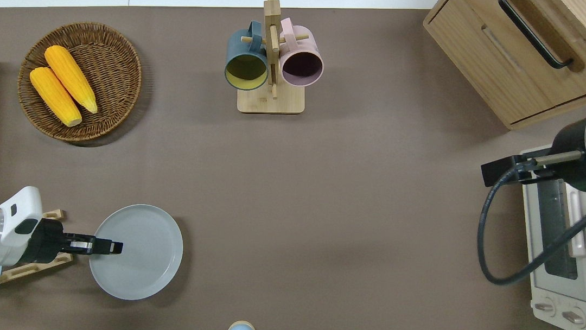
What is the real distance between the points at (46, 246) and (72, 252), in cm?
5.6
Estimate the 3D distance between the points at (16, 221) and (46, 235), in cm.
6.4
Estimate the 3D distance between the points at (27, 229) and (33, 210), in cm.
3.4
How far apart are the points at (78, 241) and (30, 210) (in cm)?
11.1
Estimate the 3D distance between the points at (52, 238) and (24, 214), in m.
0.076
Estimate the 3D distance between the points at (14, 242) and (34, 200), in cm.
6.6
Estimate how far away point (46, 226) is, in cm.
62.2
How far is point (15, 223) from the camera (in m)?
0.561
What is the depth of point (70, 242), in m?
0.644
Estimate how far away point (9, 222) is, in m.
0.566
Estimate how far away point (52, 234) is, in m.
0.623
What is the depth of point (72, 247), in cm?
64.2
